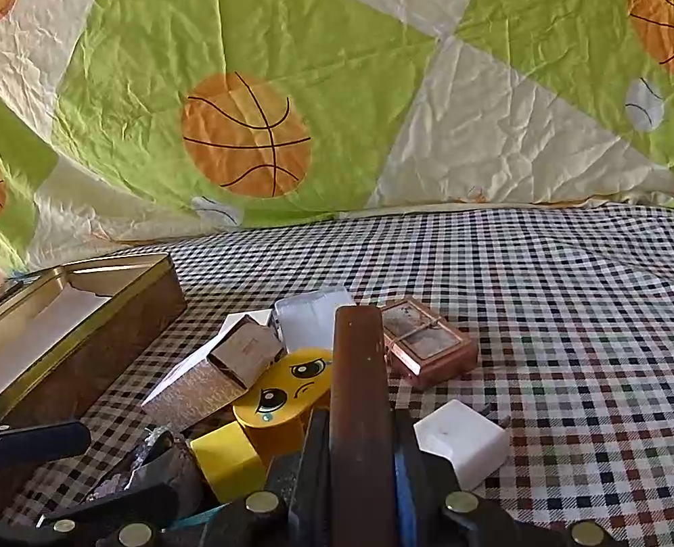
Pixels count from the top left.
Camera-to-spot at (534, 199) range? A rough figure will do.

18 inches

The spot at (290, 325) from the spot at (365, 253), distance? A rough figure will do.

7 inches

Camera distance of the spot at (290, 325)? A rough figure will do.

10 inches

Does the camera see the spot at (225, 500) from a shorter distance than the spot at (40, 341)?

yep

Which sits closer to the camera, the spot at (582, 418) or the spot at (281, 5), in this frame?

the spot at (582, 418)

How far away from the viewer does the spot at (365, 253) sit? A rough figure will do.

16 inches

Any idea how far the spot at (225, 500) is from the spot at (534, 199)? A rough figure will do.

18 inches

